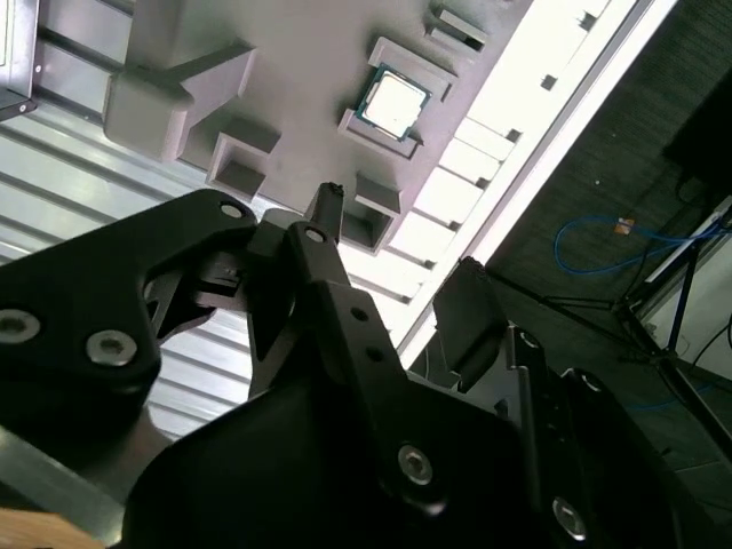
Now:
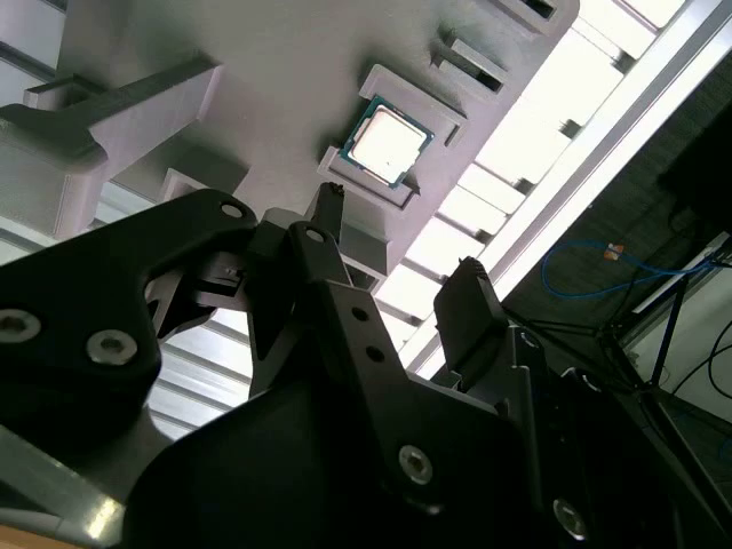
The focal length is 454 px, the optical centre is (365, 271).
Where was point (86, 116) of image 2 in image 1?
[176, 76]
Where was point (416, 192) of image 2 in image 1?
[421, 144]
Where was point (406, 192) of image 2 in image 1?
[412, 144]
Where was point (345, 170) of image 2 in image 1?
[361, 129]
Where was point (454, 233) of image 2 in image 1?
[456, 182]
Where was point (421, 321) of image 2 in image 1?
[434, 265]
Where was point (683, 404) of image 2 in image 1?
[706, 374]
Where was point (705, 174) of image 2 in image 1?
[710, 143]
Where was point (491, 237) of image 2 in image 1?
[488, 183]
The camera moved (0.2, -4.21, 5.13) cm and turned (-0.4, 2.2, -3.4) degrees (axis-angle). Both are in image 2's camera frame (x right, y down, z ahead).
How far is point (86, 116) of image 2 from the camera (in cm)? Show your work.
Same point in image 1: (176, 76)
Lens distortion: small
With the camera's turn undone = (176, 76) rotated by (0.4, -2.2, 3.4) degrees = (167, 57)
Parallax in x = 167 - 86 = 81 px
Pixels from centre = 167 - 365 = -198 px
Depth = (focal length * move right - pixels from centre * move ahead) / parallax = (454 * 0.2 - (-198) * 5.13) / 81 = (90.8 - (-1015.74)) / 81 = 1106.54 / 81 = 13.7 cm
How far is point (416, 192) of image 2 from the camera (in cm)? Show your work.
Same point in image 1: (421, 144)
Lens distortion: small
With the camera's turn undone = (421, 144) rotated by (0.4, -2.2, 3.4) degrees = (411, 144)
Parallax in y = 144 - 192 = -48 px
Pixels from centre = 144 - 271 = -127 px
Depth = (focal length * move down - pixels from centre * move ahead) / parallax = (454 * (-4.21) - (-127) * 5.13) / (-48) = (-1911.34 - (-651.51)) / (-48) = -1259.83 / (-48) = 26.2 cm
